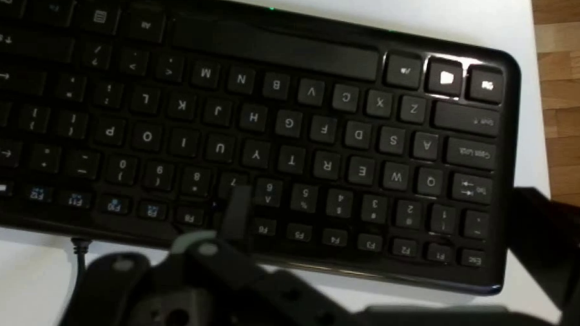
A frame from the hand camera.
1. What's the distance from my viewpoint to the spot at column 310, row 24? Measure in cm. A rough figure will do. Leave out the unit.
26
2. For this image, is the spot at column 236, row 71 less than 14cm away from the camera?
No.
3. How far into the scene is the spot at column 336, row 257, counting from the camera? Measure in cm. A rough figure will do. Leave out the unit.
25
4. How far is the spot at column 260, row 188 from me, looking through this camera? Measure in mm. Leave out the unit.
246
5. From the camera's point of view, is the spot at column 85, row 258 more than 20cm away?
Yes.
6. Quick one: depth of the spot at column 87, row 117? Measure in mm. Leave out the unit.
242
